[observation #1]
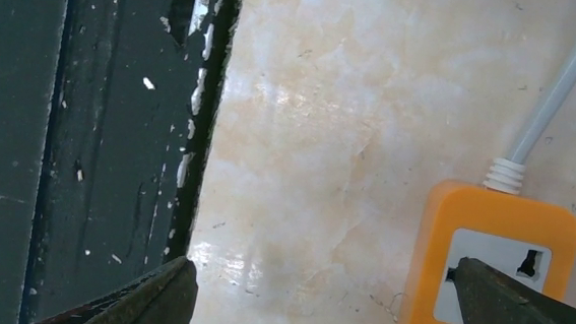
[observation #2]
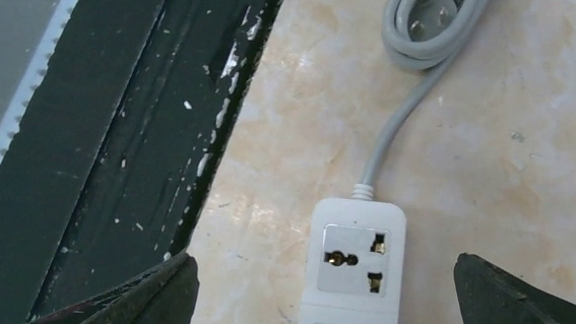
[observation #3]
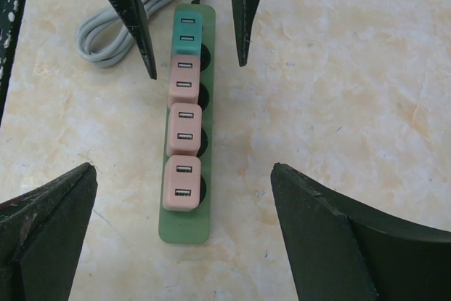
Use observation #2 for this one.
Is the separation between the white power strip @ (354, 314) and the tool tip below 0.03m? No.
